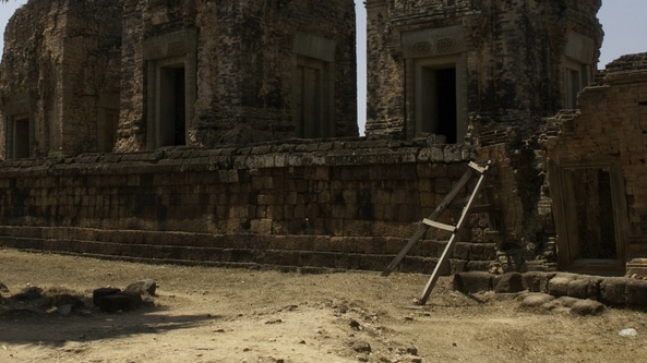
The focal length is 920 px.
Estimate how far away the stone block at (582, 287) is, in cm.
946.1
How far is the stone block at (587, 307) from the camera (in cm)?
900.8
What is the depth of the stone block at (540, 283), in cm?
1028.9
